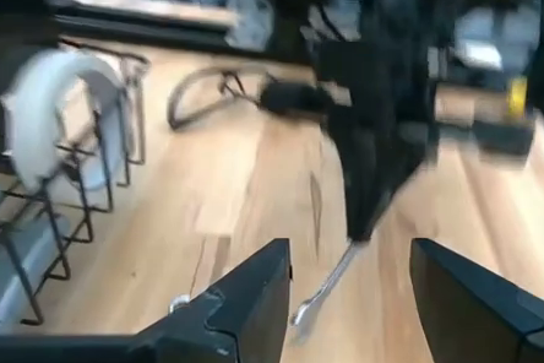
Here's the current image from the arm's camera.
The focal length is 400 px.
[request] Seen from the wrist camera, is moving the silver wrench at (305, 317) toward the white tape roll at (49, 75) a move to the right or to the left? Answer in JSON.
[reply] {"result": "left"}
[request] Say the robot moves its gripper 32 cm forward in the direction it's pointing. Would the fingertips end up short of where they'd be level with the white tape roll at (49, 75)? Answer in JSON.
[reply] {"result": false}
[request] On the screen, which way vertically is the silver wrench at (305, 317) from the white tape roll at (49, 75)? Up or down? Answer in JSON.
[reply] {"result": "down"}
[request] Would the gripper's fingertips pass the silver wrench at (305, 317) on a forward move of 30 cm? Answer in JSON.
[reply] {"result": true}
